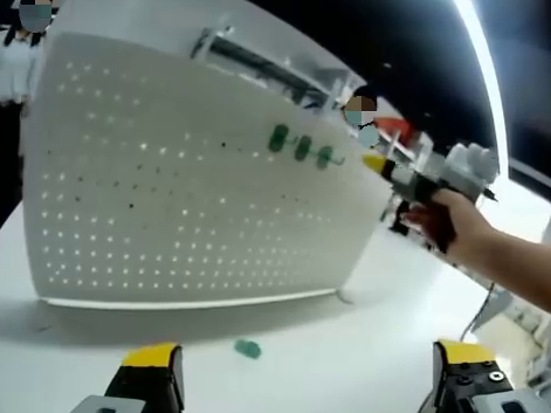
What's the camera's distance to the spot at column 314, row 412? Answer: Around 262 millimetres.
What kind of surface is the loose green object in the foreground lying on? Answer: It is lying on a smooth white tabletop.
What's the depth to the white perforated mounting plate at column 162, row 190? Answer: Around 303 millimetres.
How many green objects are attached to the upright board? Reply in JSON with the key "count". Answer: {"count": 3}
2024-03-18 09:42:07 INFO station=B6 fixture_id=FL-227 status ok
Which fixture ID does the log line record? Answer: Fixture ID FL-227
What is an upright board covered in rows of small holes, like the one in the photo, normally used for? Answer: It is normally used for hanging or mounting tools and other items on pegs or hooks.
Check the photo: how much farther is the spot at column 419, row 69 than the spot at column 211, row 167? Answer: Around 2268 millimetres.
